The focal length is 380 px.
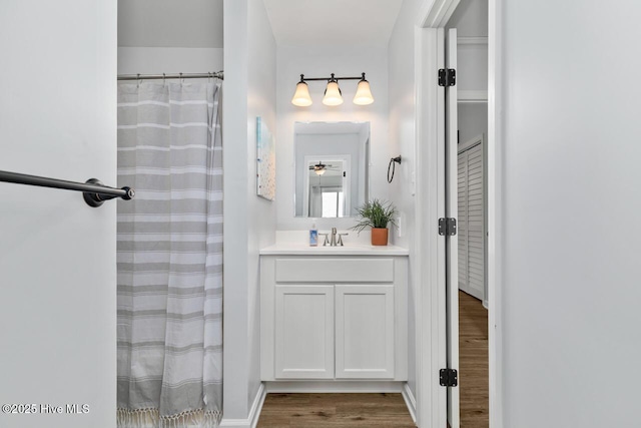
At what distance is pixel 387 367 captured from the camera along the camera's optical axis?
2381 mm

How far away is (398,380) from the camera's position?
238 cm

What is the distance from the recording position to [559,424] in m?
0.81

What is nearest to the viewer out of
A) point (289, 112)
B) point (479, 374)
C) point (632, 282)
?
point (632, 282)

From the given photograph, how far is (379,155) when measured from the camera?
3158 mm

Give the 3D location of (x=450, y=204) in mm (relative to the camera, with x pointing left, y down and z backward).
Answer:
(-668, -46, -1978)

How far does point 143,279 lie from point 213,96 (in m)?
1.07

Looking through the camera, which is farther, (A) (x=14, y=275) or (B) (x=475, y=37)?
(B) (x=475, y=37)

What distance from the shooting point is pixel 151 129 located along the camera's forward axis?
6.88ft

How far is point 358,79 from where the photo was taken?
3.15 meters

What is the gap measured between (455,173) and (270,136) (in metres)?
1.36

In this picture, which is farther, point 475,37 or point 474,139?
point 474,139

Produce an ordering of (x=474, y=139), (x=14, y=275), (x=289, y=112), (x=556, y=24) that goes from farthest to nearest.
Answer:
(x=474, y=139) → (x=289, y=112) → (x=556, y=24) → (x=14, y=275)

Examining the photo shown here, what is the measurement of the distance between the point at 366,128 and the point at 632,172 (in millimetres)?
2628

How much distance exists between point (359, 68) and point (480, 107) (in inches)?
85.1

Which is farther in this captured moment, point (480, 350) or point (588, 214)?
point (480, 350)

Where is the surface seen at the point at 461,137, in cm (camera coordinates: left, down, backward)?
(-182, -98, -495)

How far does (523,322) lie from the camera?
0.94 meters

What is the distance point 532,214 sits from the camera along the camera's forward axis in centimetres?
90

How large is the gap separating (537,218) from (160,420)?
2.07 m

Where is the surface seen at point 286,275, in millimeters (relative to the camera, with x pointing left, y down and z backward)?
(210, 382, -2398)

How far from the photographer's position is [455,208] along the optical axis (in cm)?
198

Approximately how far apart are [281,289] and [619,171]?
1.97 m
